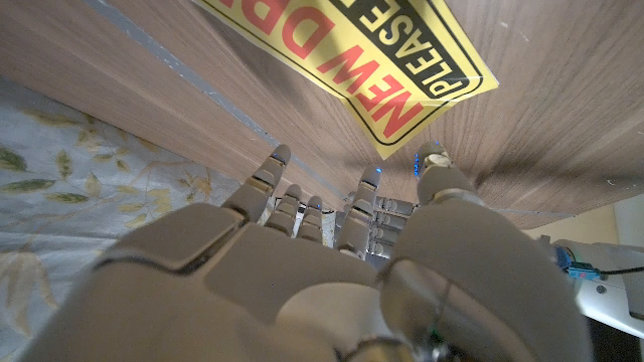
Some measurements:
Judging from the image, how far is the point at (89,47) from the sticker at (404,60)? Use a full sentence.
The 3D distance between the point at (89,47) and the sticker at (404,60) comes to 267 millimetres.

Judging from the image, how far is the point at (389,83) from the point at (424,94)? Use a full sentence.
The 3D distance between the point at (389,83) and the point at (424,94) comes to 30 millimetres.

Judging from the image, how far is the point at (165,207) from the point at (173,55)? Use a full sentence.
The 3D distance between the point at (165,207) and the point at (173,55) comes to 306 millimetres.

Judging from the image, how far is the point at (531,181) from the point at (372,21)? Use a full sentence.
The 3D distance between the point at (531,181) and the point at (372,21) comes to 327 millimetres.

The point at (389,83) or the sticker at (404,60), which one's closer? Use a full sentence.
Measured from the camera, the closer of the sticker at (404,60) and the point at (389,83) is the sticker at (404,60).

